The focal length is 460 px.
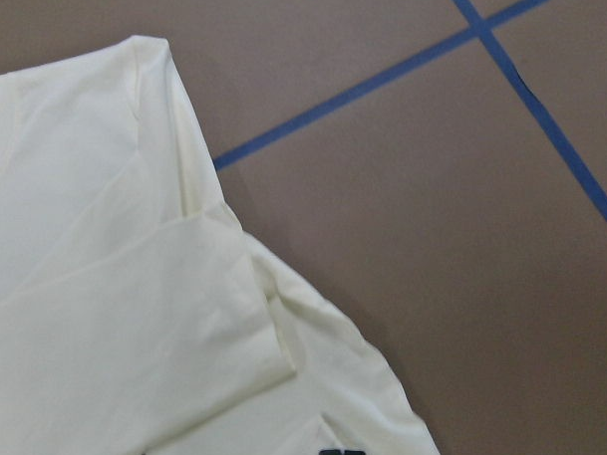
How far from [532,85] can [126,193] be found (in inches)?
11.60

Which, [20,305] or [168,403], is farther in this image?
[20,305]

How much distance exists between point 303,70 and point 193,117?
0.293 feet

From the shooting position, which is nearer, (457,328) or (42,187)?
(457,328)

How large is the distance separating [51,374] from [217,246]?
139mm

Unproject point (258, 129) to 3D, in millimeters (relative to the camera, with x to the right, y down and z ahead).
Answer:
(-33, -72, 339)

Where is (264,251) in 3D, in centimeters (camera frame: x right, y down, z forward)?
(-2.6, 1.6, 30.4)

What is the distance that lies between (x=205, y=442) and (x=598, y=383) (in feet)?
0.775

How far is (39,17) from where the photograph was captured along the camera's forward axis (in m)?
0.397

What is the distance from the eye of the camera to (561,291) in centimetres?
28.3

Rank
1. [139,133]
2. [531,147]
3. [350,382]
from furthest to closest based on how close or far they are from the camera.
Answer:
[139,133] → [531,147] → [350,382]

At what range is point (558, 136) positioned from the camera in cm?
30.7

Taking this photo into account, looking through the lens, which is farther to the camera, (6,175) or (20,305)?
(6,175)

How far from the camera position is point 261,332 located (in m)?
0.290

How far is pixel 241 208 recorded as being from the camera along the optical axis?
326 millimetres

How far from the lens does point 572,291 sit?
282mm

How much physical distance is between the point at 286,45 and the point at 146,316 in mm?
224

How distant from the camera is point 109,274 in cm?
31.6

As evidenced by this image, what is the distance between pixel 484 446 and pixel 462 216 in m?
0.140

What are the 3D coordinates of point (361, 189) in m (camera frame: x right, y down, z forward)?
(0.040, -0.026, 0.317)

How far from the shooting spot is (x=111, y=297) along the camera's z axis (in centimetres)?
31.1

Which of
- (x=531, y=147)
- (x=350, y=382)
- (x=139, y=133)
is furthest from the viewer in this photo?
(x=139, y=133)

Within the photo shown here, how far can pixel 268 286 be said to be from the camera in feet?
0.976
